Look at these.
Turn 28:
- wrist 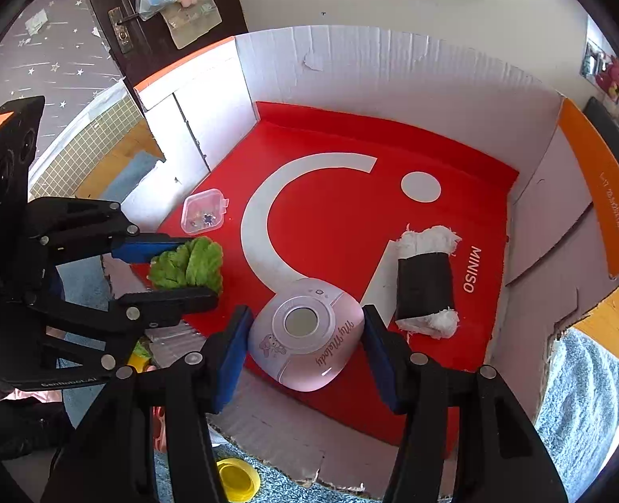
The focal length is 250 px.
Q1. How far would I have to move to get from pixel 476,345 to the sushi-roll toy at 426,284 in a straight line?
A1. 0.053 m

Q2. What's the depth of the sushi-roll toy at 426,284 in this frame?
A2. 0.118 m

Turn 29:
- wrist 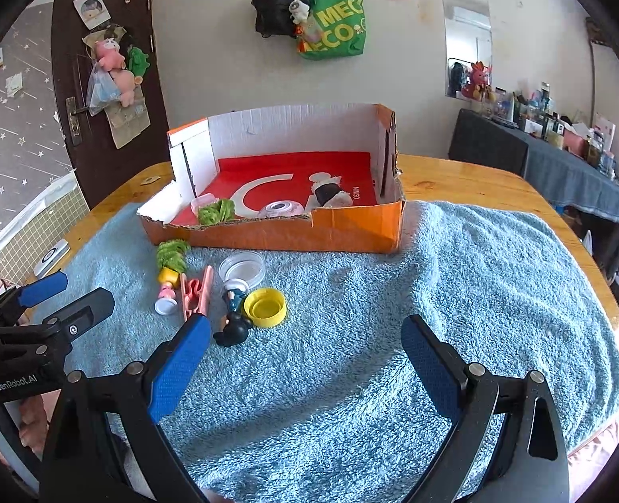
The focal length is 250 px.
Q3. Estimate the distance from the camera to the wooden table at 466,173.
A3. 0.371 m

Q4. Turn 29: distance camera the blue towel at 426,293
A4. 0.170 m

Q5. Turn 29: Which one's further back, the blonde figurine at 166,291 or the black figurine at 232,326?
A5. the blonde figurine

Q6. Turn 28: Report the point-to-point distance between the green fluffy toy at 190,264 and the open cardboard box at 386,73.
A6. 0.186 m

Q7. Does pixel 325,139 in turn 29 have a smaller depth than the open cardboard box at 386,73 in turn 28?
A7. nope

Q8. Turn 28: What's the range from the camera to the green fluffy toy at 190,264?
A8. 0.128 m

